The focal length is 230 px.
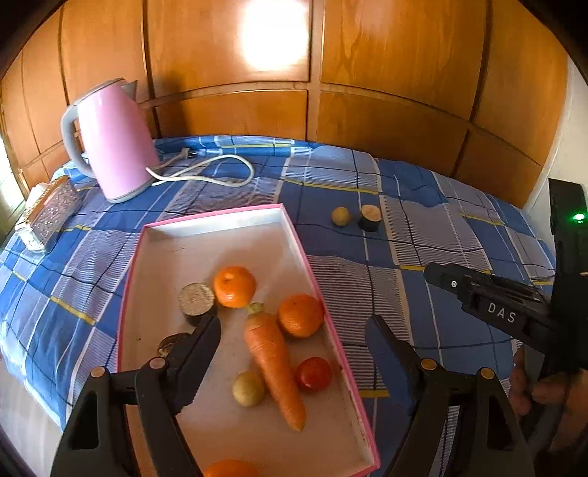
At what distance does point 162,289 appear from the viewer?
22.0 centimetres

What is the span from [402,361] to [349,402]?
107 millimetres

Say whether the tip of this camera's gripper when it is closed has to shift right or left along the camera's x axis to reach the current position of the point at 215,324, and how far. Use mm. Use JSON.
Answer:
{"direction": "left", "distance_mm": 38}

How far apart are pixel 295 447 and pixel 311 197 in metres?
0.326

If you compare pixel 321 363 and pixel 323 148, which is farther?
pixel 323 148

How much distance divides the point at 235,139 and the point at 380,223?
14.21 inches

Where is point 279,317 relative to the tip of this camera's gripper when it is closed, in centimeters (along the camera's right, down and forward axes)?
(-1.0, 1.7, 5.3)

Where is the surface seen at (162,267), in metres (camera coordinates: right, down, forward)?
(-0.156, 0.015, 0.240)

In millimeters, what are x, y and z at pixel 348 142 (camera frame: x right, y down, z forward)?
(127, -254, 453)

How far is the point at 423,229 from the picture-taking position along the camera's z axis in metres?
0.313

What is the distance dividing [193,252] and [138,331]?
0.381 feet

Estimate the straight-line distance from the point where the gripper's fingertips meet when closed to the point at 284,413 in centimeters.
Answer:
7.9

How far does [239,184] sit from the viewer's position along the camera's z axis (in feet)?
1.176

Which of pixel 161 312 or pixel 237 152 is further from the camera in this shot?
pixel 237 152

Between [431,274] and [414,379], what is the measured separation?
0.134m

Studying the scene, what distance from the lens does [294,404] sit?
0.451ft

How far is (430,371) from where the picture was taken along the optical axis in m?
0.066

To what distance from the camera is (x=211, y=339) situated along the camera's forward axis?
0.323 ft

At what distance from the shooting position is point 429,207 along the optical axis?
0.354 metres

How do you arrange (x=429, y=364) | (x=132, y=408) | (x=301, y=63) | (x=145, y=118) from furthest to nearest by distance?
(x=145, y=118) → (x=301, y=63) → (x=132, y=408) → (x=429, y=364)

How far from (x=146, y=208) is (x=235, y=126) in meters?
0.272

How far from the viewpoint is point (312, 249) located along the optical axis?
0.274 meters

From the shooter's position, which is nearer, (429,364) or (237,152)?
(429,364)

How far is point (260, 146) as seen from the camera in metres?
0.460

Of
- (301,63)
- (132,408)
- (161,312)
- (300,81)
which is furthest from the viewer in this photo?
(300,81)

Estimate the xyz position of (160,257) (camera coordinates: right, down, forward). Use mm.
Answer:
(-165, 2, 249)

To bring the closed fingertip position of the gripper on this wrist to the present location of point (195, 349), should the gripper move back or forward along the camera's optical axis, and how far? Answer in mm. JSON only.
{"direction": "back", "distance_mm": 49}
